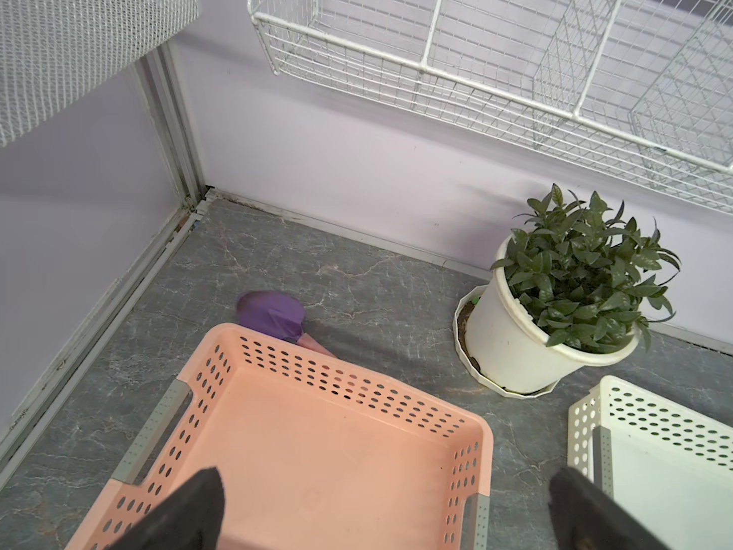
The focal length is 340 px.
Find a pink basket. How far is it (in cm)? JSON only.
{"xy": [337, 376], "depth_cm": 36.3}
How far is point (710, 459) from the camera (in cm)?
43.6
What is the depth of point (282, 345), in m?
0.342
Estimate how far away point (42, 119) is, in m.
0.167
